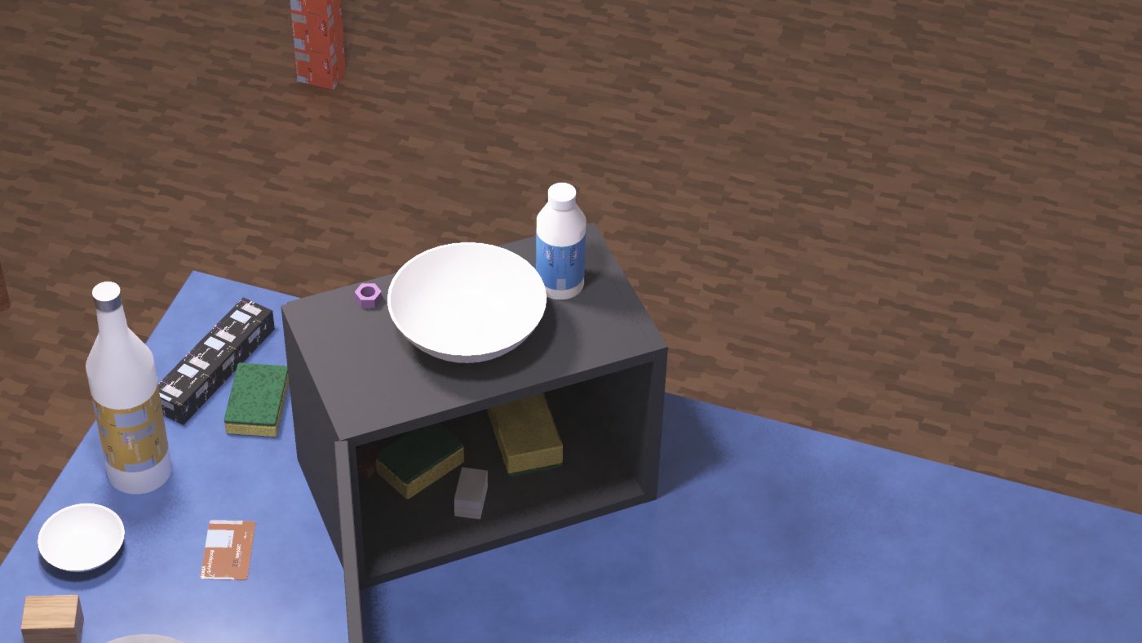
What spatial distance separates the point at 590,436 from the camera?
8.644ft

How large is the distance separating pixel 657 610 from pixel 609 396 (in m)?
0.27

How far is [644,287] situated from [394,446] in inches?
62.58

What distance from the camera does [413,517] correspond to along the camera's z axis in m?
2.54

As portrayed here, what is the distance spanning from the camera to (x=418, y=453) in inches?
101.03

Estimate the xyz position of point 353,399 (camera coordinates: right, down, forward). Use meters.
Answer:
(-0.233, 0.083, 2.339)

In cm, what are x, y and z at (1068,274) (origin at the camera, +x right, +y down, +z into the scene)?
(94.7, -8.9, 415.7)

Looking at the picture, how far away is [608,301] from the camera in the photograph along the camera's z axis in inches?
96.42

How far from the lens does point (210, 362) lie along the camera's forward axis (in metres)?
2.68

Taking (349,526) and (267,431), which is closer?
(349,526)

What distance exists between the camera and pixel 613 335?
7.914 feet

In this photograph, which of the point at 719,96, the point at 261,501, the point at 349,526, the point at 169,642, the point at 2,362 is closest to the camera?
the point at 349,526

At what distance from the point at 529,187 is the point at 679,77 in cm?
46.1

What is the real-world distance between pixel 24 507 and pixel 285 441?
1.23m

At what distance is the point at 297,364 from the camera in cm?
243.2

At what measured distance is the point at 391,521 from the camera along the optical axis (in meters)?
2.54

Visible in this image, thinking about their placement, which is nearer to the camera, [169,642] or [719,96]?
[169,642]
